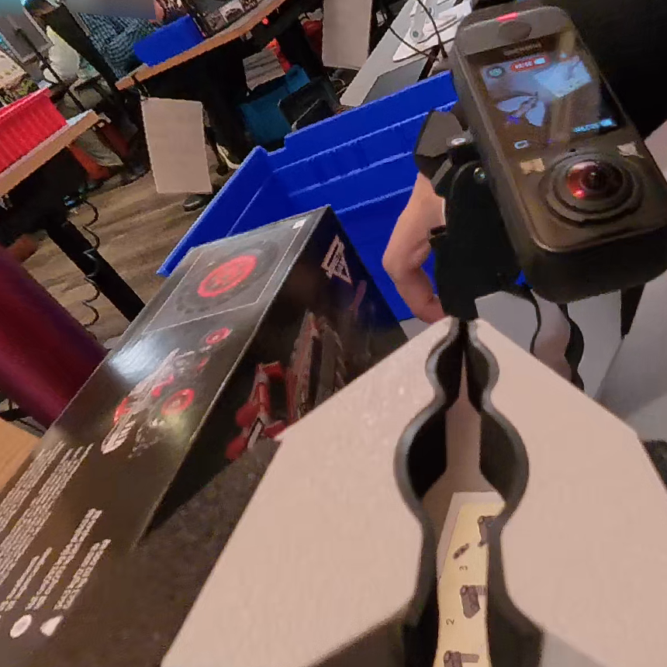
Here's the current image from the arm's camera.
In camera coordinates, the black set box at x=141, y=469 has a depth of 21.9 cm.
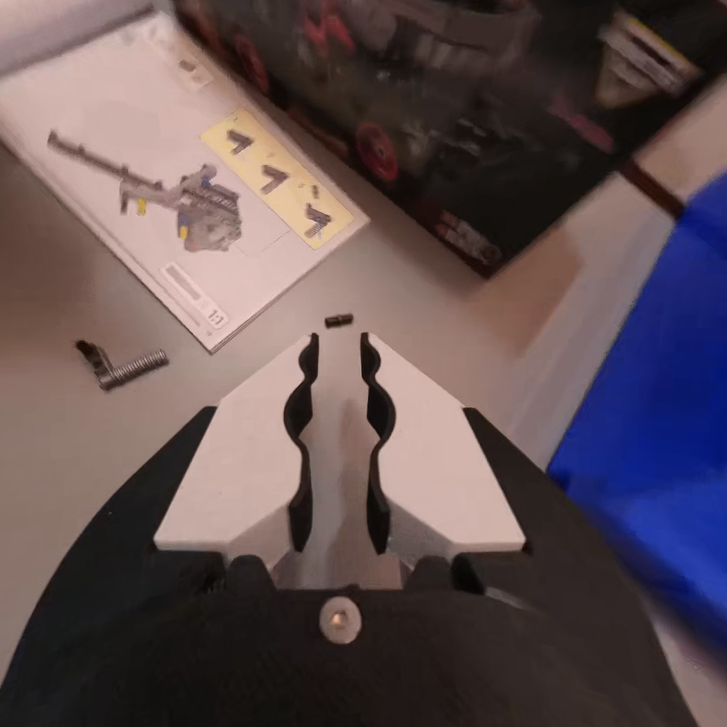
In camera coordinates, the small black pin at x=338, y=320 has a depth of 20.6 cm.
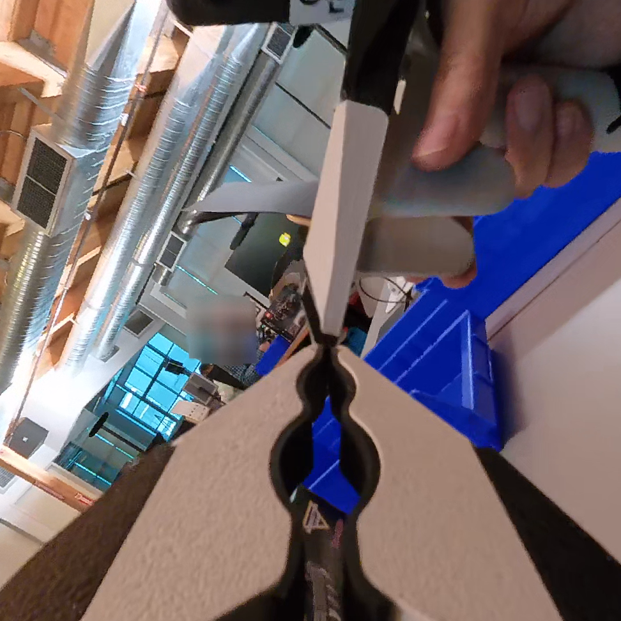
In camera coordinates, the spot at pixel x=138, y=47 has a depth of 369.3 cm.
